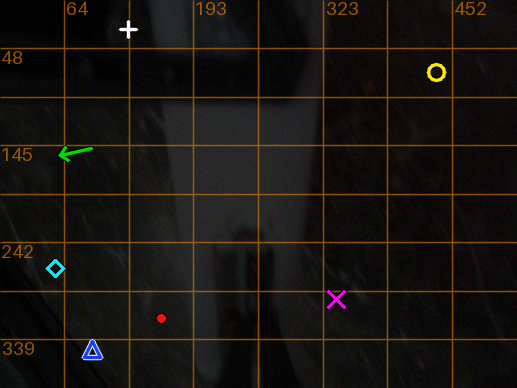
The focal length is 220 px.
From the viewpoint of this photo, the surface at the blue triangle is 20.5 centimeters away.
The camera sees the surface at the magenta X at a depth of 20.3 centimeters.
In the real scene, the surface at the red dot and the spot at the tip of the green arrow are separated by 17.4 centimeters, point to point.
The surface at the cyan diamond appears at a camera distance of 20.5 centimeters.
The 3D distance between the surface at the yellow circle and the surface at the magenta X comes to 21.5 centimeters.
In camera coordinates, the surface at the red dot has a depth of 20.5 centimeters.
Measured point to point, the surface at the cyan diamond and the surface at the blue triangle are 8.3 centimeters apart.
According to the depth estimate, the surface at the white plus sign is 20.4 centimeters from the camera.
